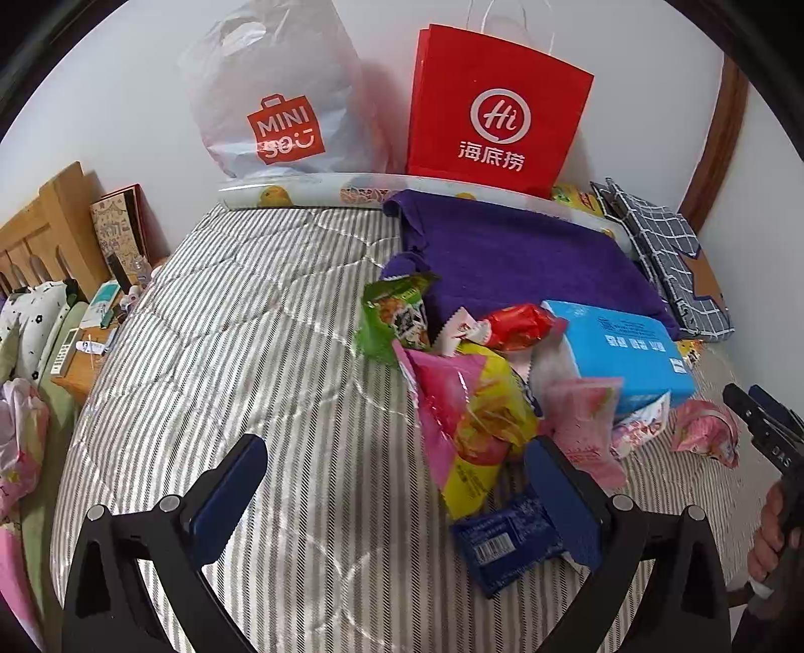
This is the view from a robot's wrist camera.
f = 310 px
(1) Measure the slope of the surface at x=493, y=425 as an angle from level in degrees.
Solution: 40
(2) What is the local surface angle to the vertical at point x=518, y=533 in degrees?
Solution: 68
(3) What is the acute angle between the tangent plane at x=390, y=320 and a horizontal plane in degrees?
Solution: 62
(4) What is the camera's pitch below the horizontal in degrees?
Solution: 46
